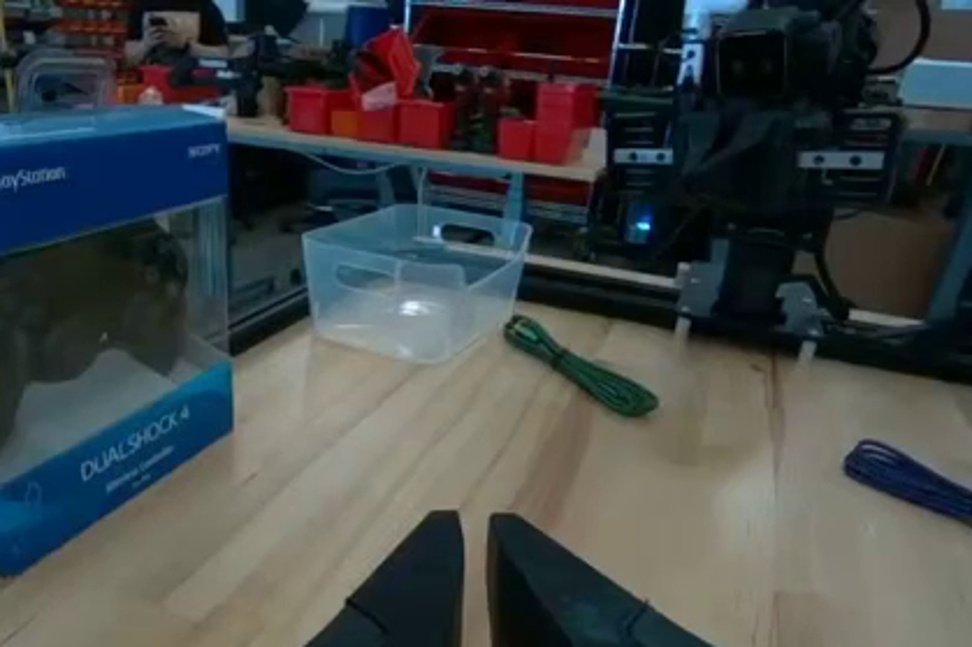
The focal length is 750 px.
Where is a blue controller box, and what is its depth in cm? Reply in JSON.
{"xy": [28, 228], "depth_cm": 29.3}
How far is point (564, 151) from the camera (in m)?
2.109
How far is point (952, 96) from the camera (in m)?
1.819
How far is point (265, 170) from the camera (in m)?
3.905
